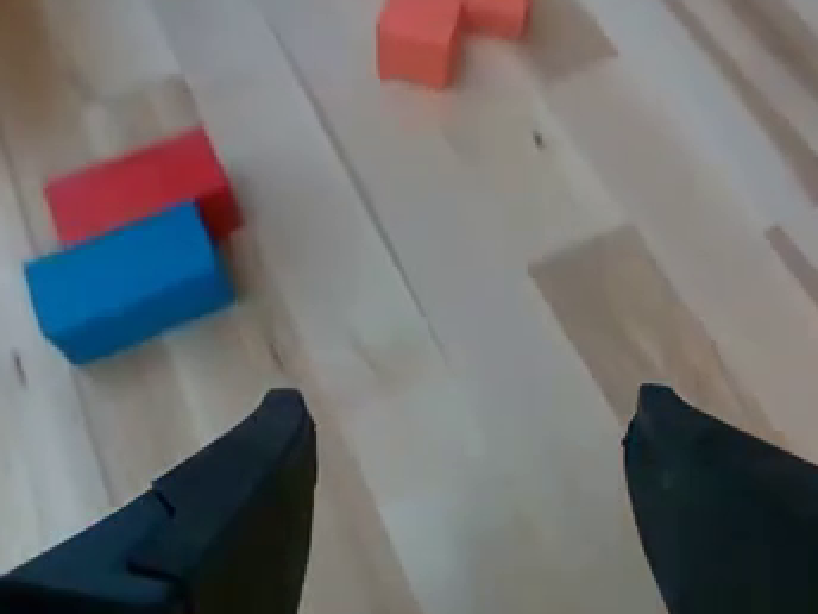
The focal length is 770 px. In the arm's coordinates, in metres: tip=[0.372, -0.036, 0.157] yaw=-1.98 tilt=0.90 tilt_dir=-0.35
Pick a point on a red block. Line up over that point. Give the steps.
Red block: at (129, 189)
Where the gripper would land: (467, 610)
Gap right in the picture ≈ -0.111 m
Gap up in the picture ≈ 0.130 m
Picture right, in the arm's axes = (cos(yaw), sin(yaw)) = (cos(-1.98), sin(-1.98)) = (-0.398, -0.917)
Picture up, in the arm's axes = (-sin(yaw), cos(yaw)) = (0.917, -0.398)
Move = gap right × picture right + gap up × picture up = -0.111 × (-0.398, -0.917) + 0.130 × (0.917, -0.398) = (0.163, 0.050) m
New position = tip + move = (0.372, -0.036) + (0.163, 0.050) = (0.535, 0.014) m
Distance to move = √(0.163² + 0.050²) = 0.170 m
Lined up before moving (within 0.02 m)? 0.170 ≥ 0.02, so no
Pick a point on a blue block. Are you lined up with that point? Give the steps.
Blue block: at (139, 279)
Where the gripper would land: (467, 610)
Gap right in the picture ≈ -0.102 m
Gap up in the picture ≈ 0.095 m
Picture right, in the arm's axes = (cos(yaw), sin(yaw)) = (cos(-1.98), sin(-1.98)) = (-0.398, -0.917)
Picture up, in the arm's axes = (-sin(yaw), cos(yaw)) = (0.917, -0.398)
Move = gap right × picture right + gap up × picture up = -0.102 × (-0.398, -0.917) + 0.095 × (0.917, -0.398) = (0.128, 0.056) m
New position = tip + move = (0.372, -0.036) + (0.128, 0.056) = (0.500, 0.020) m
Distance to move = √(0.128² + 0.056²) = 0.140 m
Lined up (within 0.02 m)? 0.140 ≥ 0.02, so no
